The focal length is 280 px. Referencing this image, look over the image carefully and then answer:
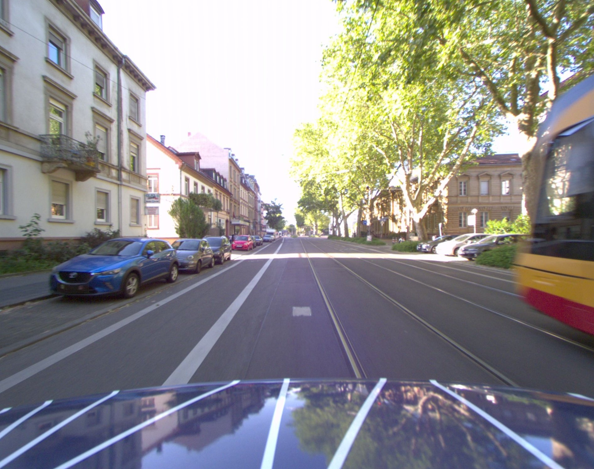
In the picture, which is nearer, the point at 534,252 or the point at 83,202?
the point at 534,252

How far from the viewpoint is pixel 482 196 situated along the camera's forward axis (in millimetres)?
38958

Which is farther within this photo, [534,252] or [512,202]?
[512,202]

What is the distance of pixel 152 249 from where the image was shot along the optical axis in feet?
28.1

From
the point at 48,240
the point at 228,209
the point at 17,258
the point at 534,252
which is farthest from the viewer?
the point at 228,209

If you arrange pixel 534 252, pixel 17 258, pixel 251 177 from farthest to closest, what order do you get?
pixel 251 177 > pixel 534 252 > pixel 17 258

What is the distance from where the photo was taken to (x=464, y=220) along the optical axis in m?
46.5

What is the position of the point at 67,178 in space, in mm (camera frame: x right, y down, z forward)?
(-10759, -2615, 12923)

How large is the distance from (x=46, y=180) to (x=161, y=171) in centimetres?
1508

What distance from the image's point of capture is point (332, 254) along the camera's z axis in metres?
21.7

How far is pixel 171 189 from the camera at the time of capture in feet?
86.4

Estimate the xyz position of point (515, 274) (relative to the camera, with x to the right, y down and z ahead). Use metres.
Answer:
(8.93, 1.65, 12.04)

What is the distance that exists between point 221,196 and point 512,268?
1445 inches

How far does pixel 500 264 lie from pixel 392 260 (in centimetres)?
509

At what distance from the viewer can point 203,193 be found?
3407cm

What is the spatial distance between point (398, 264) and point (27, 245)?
16.1 meters

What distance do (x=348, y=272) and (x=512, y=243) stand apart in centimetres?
846

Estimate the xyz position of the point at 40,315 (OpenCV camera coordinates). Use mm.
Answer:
(-5511, 1733, 5881)

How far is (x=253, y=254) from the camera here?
24066 mm

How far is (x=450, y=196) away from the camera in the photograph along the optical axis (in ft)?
129

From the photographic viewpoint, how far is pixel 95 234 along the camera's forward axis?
1464cm

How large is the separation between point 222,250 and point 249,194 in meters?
55.6

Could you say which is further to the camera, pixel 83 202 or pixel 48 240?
pixel 83 202
